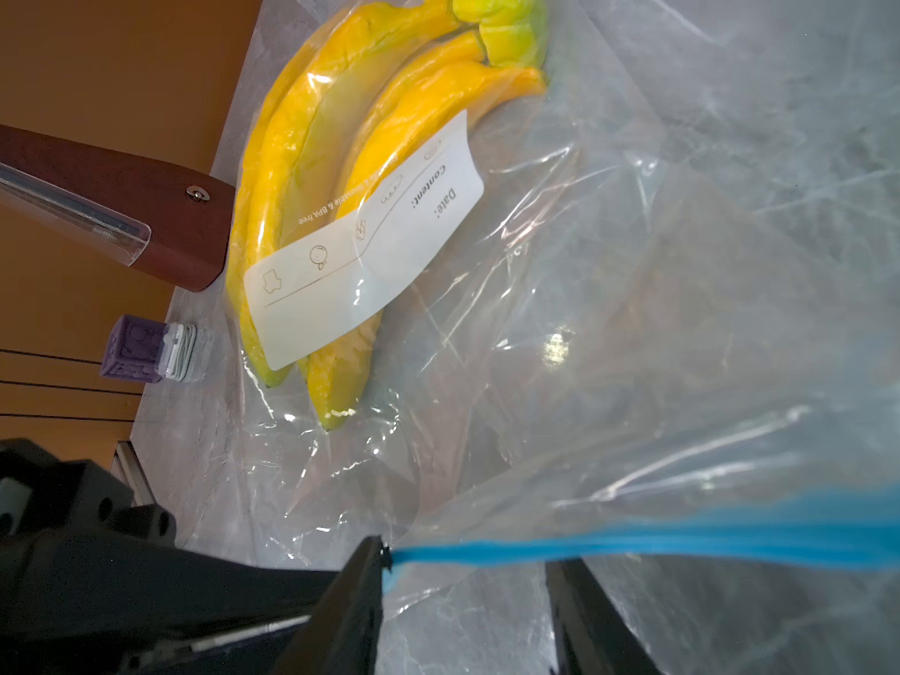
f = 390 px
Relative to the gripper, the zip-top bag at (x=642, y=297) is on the right.
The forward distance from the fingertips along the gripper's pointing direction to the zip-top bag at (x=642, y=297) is 62 mm.
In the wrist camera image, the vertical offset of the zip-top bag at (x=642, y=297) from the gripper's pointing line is 40 mm up.
